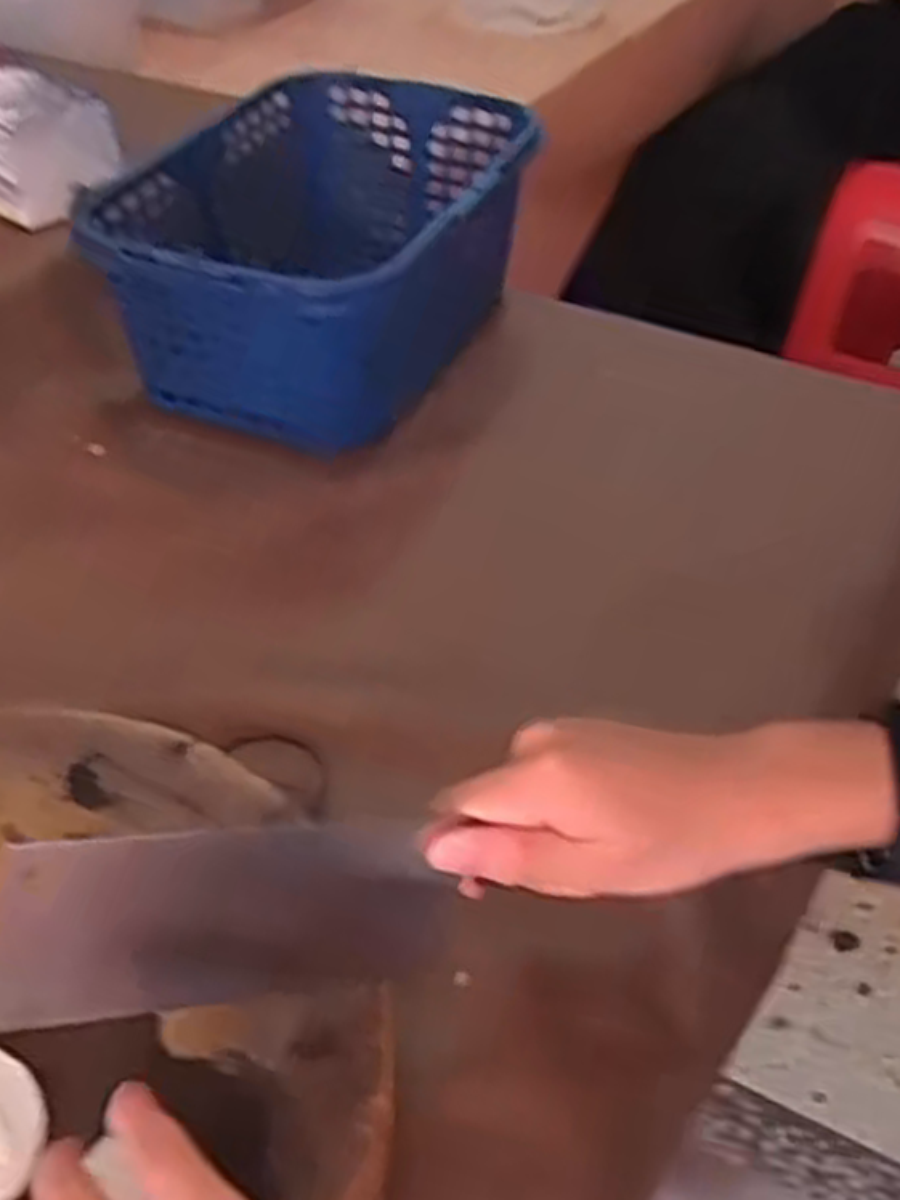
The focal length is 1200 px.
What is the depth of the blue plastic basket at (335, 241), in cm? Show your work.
Edge pixels: (71, 238), (512, 238)
Real size: about 31.7 cm
Size in pixels = 512 - 71 = 441 px
Depth = focal length * real size / size in pixels = 1200 * 31.7 / 441 = 86.3 cm
